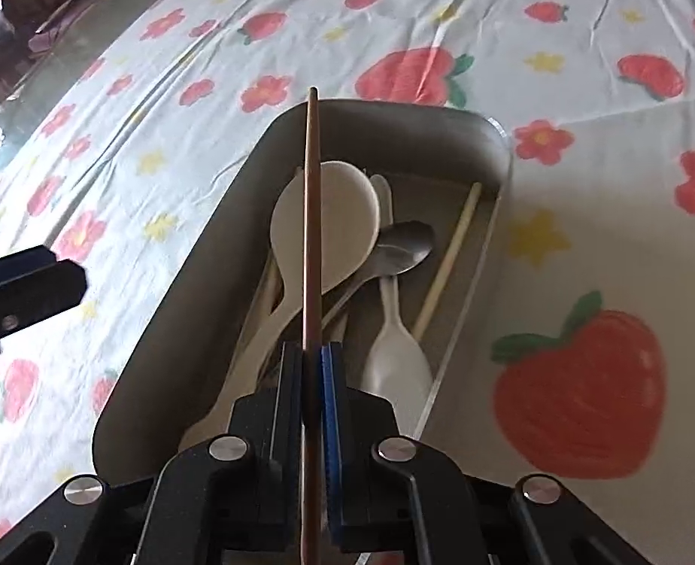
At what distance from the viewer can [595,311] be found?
187 mm

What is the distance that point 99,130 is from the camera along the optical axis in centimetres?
39.1

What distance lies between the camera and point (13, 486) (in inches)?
8.68

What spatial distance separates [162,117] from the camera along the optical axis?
363 millimetres

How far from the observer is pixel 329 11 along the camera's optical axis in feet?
1.23

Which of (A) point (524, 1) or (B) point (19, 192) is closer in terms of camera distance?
(A) point (524, 1)

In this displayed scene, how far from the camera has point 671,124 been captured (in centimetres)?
21.7

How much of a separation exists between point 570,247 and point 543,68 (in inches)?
5.52

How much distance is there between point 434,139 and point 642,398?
6.04 inches

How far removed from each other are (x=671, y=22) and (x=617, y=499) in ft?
1.11

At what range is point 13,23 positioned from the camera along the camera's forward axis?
1.10 meters

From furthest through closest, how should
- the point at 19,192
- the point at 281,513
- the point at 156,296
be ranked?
the point at 19,192 > the point at 156,296 > the point at 281,513

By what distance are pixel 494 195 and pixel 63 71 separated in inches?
25.32

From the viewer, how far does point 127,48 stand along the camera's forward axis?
484 millimetres

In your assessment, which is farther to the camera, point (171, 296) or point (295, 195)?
point (295, 195)

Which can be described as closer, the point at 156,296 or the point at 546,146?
the point at 546,146

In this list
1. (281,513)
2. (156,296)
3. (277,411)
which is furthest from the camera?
(156,296)

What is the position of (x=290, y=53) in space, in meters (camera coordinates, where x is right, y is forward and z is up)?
(-0.046, 0.353, 0.191)

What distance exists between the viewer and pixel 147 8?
1.813ft

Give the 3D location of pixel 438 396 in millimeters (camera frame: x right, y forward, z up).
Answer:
(29, 143, -36)

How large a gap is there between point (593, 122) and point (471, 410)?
180 mm

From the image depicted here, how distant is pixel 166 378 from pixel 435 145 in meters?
0.17

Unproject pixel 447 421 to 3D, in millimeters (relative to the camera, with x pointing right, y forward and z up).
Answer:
(42, 184, -58)
